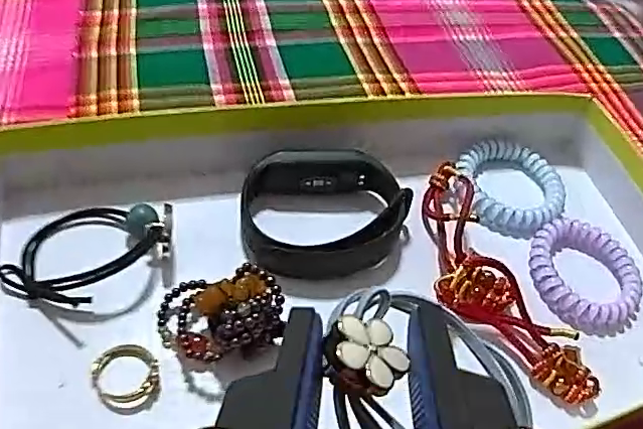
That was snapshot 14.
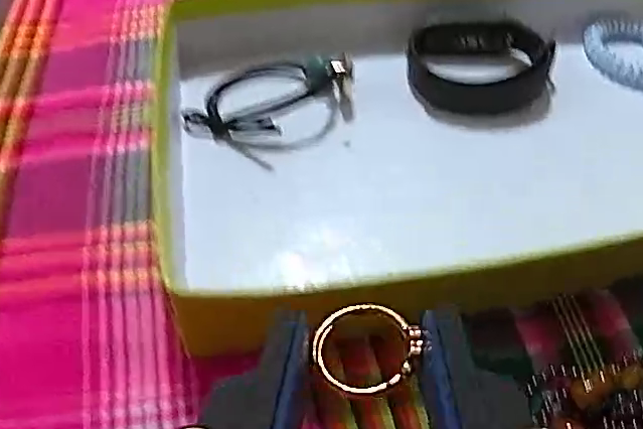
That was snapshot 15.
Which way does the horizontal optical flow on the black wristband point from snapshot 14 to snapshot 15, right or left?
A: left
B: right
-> B
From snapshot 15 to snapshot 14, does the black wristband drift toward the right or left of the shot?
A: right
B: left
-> B
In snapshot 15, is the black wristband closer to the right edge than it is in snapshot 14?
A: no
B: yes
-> B
